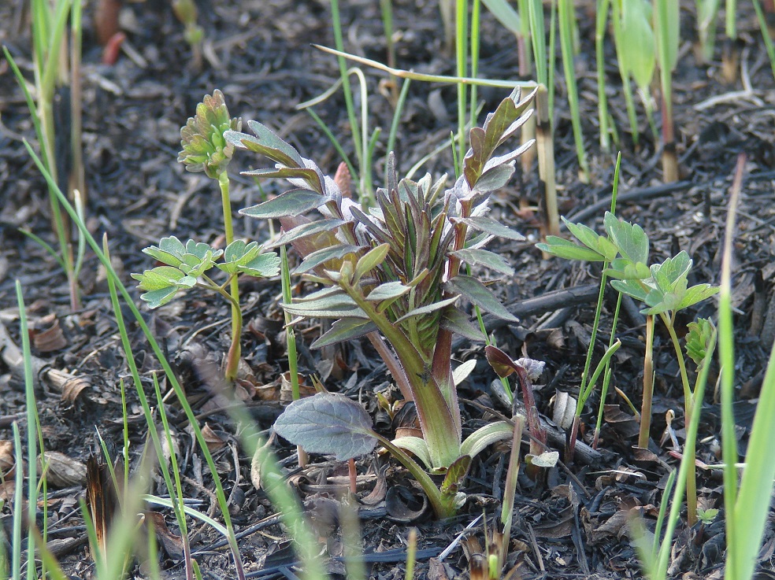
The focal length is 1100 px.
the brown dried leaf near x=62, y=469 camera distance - 46.4 cm.
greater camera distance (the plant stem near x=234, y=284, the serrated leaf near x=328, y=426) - The plant stem.
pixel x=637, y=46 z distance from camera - 56.2 cm.
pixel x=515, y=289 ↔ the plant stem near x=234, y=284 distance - 13.7 cm.
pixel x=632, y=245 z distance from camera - 40.7 cm.
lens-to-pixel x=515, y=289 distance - 52.1 cm.
